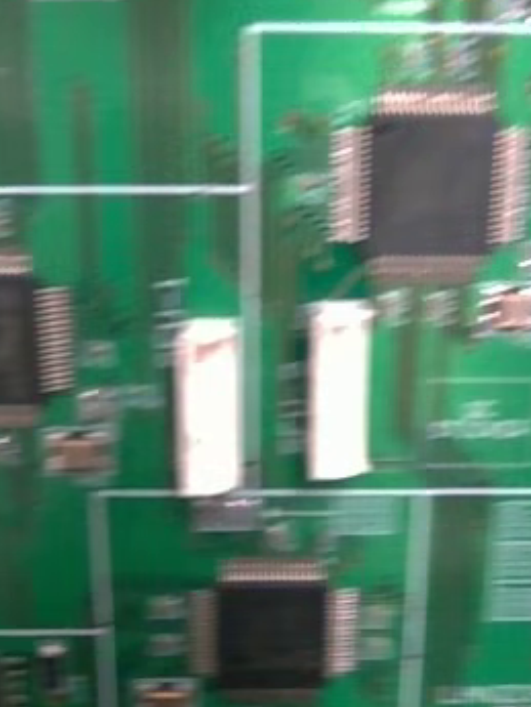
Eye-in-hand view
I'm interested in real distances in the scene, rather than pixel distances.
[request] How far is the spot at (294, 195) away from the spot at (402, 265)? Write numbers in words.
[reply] one centimetre
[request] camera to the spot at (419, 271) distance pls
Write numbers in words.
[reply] six centimetres
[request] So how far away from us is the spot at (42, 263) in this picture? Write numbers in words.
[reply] six centimetres
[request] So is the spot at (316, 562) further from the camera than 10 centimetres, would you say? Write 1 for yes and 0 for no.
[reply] 0
